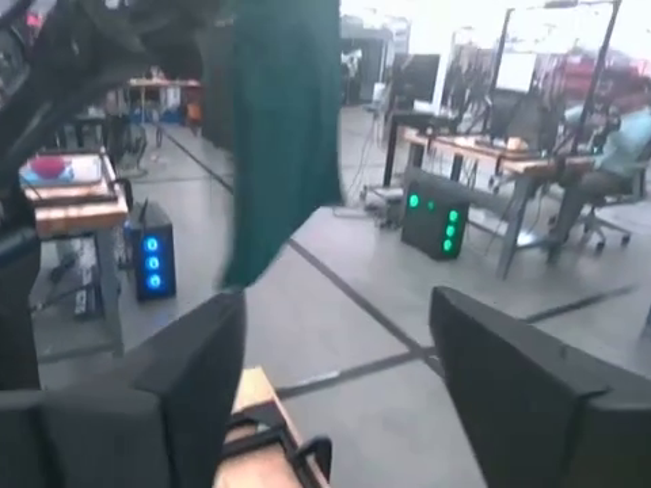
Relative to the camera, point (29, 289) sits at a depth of 0.46 m.
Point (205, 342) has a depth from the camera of 0.07 m.
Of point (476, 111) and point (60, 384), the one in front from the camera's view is point (60, 384).
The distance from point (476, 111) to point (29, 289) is 4.00 m.
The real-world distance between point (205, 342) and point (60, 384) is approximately 2.03 m.
